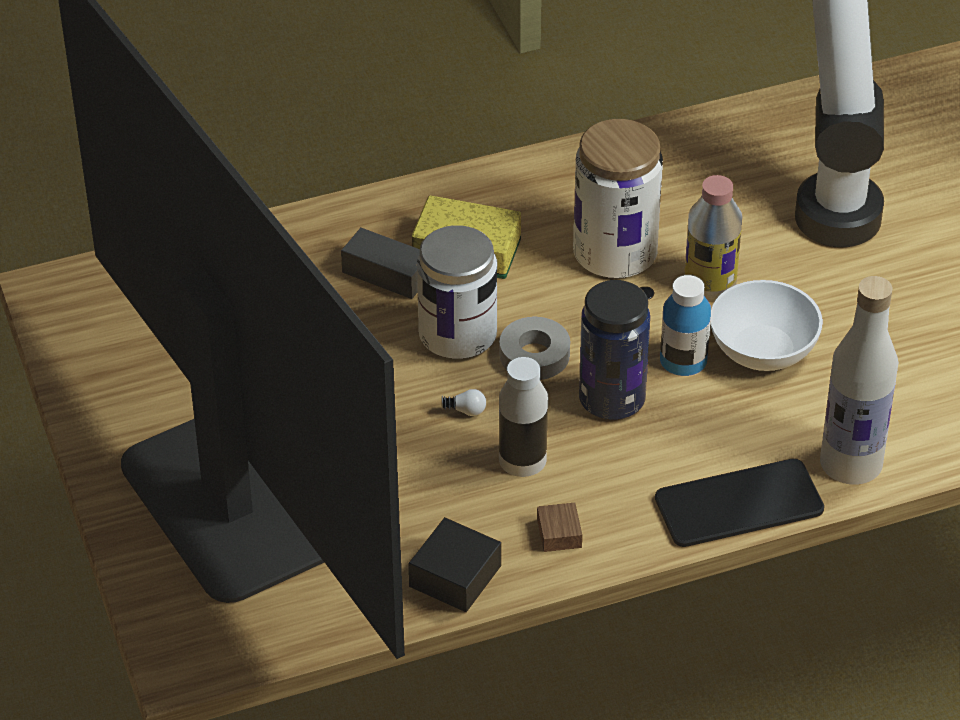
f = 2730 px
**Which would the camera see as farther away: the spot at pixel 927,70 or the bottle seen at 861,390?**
spot at pixel 927,70

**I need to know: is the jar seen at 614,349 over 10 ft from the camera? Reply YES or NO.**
NO.

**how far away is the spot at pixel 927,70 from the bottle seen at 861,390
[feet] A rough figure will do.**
2

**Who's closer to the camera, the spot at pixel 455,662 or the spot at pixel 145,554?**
spot at pixel 145,554

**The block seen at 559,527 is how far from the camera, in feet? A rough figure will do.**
8

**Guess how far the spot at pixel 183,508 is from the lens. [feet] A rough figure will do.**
8

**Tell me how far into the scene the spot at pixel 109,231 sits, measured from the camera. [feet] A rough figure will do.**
9

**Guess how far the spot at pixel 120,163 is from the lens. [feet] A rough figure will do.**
8

